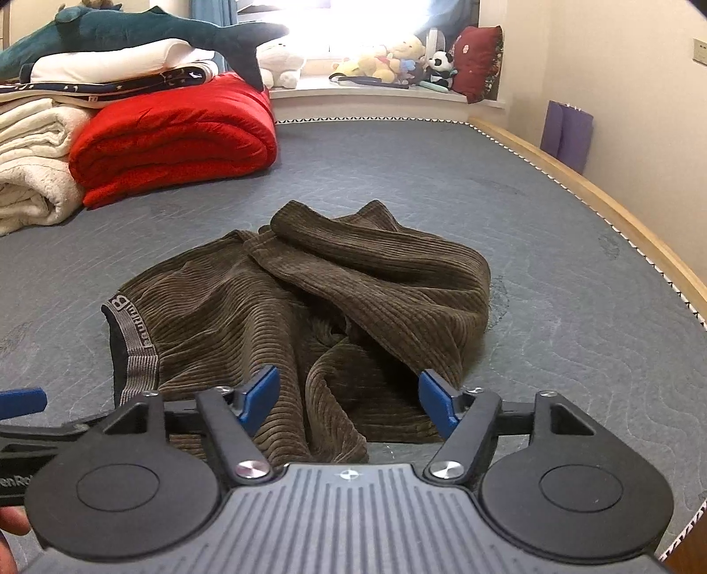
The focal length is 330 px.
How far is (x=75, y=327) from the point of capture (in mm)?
395

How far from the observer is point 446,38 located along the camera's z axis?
1.245 meters

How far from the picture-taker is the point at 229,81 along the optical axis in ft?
2.554

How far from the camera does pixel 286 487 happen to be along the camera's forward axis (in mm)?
54

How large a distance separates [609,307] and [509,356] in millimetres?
251

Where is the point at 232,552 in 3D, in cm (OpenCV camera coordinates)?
(-1.8, 3.9, 3.7)

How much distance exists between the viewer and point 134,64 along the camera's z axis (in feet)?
1.938

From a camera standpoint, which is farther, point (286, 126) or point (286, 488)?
point (286, 126)

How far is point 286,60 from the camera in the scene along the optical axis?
111.4 cm

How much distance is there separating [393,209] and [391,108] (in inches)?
34.24

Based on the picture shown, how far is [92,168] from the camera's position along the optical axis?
2.193 ft

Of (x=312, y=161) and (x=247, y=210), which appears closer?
(x=247, y=210)

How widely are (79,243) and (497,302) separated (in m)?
0.878

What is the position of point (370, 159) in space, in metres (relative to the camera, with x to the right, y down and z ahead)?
(0.048, -0.386, 0.848)

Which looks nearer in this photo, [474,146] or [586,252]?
[586,252]

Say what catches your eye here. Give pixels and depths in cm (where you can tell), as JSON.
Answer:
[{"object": "red folded quilt", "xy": [176, 141], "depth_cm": 68.3}, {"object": "pants", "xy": [287, 300]}, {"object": "window sill", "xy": [389, 95]}, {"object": "plush shark", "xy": [132, 31]}]

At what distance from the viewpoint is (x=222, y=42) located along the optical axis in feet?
2.329

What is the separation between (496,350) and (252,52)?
3.351 feet
